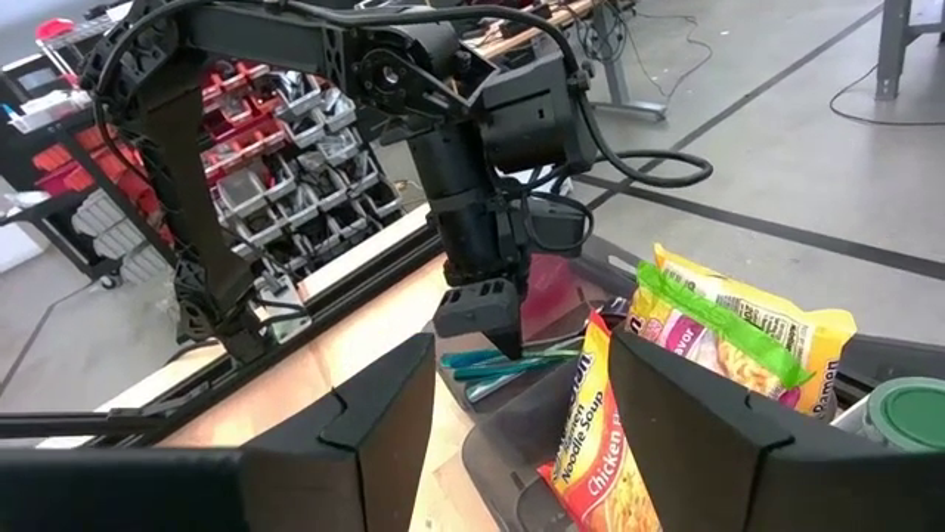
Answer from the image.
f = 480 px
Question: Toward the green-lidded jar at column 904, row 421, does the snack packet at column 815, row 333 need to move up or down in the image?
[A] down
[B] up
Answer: [A] down

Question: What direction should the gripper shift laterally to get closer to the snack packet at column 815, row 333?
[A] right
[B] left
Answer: [A] right

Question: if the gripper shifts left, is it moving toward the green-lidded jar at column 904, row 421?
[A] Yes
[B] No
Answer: [B] No

